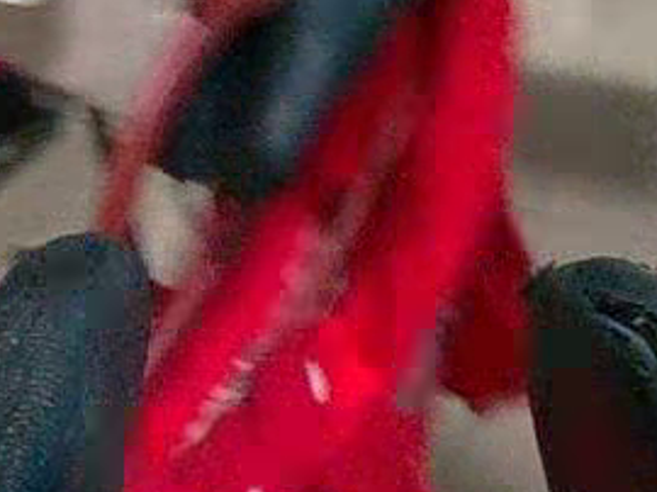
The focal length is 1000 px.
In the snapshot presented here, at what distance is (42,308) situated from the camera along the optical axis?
0.078 meters

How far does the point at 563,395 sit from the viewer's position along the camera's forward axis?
90 mm

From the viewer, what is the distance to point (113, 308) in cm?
8.2

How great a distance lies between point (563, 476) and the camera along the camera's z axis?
3.57 inches

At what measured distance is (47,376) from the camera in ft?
0.228

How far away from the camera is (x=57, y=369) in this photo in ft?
0.232

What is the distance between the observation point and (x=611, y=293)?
0.285ft

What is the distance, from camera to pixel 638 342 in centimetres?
8.0

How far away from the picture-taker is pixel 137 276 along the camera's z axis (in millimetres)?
92
